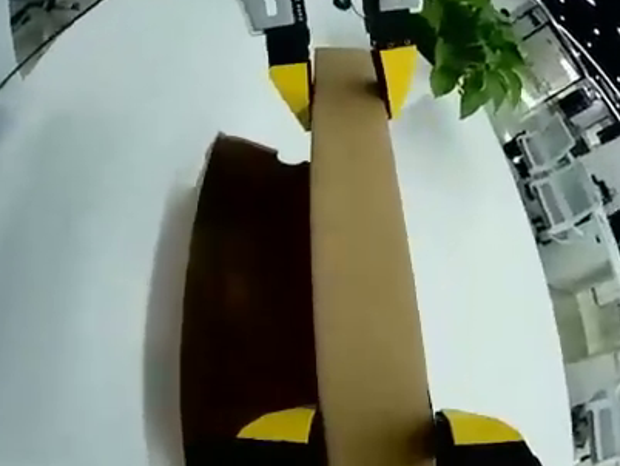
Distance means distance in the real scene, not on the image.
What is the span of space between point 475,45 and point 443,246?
379 millimetres

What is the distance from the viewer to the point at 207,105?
401 mm

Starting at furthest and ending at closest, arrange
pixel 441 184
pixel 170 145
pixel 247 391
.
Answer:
pixel 441 184, pixel 170 145, pixel 247 391

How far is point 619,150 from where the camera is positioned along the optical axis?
3.06 metres

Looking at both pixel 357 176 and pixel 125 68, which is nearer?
pixel 357 176

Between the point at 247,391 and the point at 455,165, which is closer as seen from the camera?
the point at 247,391

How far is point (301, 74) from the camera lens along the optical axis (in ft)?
0.54

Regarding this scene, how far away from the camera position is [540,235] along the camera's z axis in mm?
2234

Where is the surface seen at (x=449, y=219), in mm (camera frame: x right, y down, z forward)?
(259, -28, 569)

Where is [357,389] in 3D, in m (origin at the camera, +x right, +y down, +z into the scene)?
(0.015, 0.052, 0.099)

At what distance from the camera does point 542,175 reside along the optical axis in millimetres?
2299

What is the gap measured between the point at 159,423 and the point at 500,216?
803 mm

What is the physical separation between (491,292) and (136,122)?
64.4cm

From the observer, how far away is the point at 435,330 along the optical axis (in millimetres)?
429

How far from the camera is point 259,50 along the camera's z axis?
0.51 meters

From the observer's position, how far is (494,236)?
64.6 centimetres

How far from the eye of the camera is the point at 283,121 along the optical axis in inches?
18.01

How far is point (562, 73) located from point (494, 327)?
6.11 meters

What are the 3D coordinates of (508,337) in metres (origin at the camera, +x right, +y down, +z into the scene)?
(0.379, 0.199, 0.521)

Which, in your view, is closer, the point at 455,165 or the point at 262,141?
the point at 262,141

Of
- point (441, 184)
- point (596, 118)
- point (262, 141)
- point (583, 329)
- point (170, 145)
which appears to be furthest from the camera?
point (596, 118)

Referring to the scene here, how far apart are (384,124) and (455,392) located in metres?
0.41

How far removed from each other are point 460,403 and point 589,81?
615.6 centimetres
